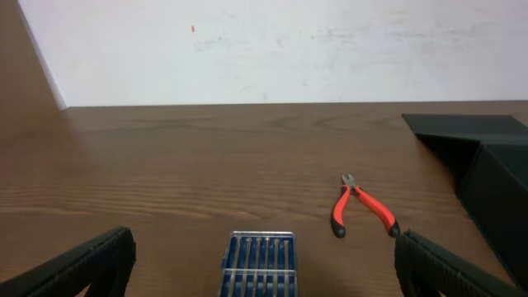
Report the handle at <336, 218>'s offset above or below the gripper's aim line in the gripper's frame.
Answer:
0.132 meters down
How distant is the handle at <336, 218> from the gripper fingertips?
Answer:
0.228 meters
